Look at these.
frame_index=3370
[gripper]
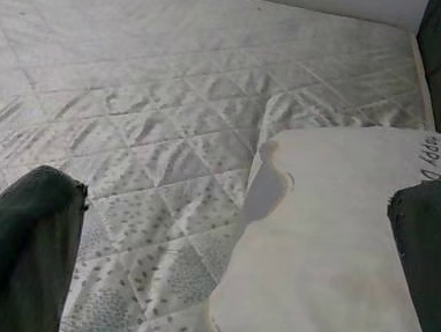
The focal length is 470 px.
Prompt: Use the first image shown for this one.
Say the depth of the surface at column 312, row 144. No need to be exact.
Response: 610 mm

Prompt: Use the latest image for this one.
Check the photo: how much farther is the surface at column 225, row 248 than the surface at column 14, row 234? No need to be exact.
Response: 556 mm

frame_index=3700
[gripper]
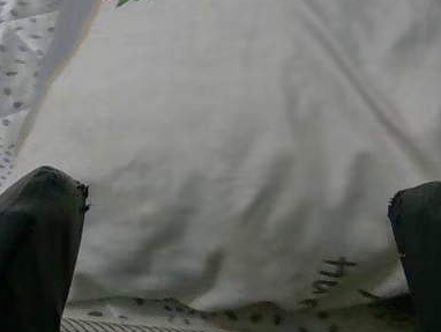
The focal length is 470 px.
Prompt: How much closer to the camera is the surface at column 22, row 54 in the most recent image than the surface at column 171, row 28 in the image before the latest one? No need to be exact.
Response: 702 mm

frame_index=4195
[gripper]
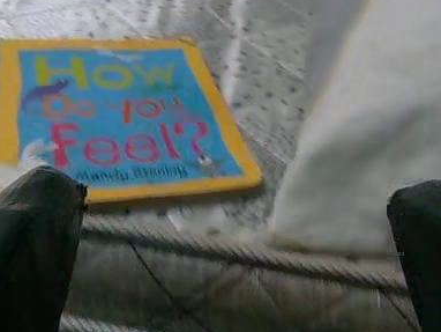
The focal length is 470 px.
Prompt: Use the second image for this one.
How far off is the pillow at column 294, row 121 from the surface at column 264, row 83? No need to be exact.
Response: 26 mm

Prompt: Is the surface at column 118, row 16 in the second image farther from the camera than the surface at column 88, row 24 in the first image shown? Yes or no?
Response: No

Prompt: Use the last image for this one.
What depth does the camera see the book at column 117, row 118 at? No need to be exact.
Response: 334 mm

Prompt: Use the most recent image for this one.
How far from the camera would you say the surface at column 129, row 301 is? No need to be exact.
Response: 279 mm

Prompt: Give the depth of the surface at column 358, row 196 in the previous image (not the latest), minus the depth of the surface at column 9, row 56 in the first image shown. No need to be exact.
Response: -674 mm

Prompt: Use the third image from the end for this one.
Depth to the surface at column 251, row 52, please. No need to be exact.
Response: 1068 mm

